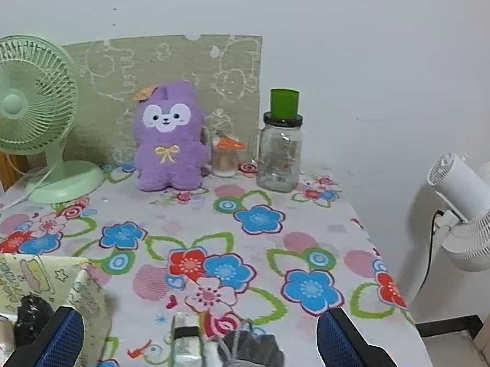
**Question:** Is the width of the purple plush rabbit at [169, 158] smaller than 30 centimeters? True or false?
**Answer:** true

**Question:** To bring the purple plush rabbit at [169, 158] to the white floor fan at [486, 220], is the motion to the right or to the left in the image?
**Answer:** right

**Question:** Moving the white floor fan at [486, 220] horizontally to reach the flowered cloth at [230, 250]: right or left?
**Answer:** left

